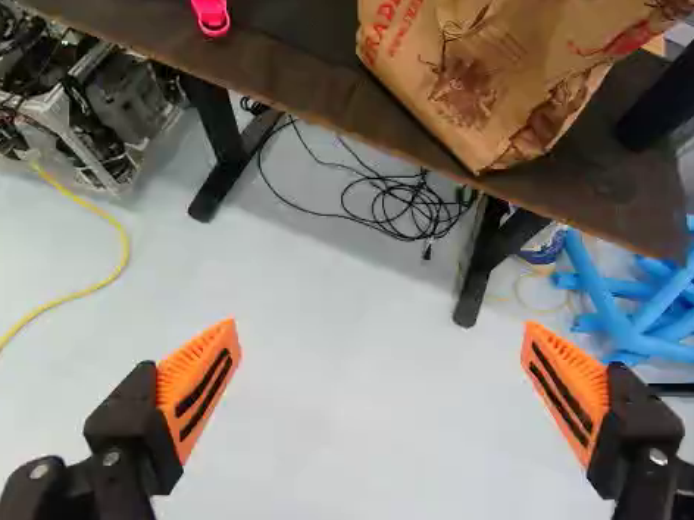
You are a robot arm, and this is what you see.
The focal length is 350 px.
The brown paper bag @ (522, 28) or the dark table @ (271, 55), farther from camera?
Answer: dark table
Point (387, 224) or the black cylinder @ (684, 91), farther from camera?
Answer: point (387, 224)
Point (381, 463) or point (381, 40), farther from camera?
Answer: point (381, 463)
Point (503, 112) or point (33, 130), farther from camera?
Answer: point (33, 130)
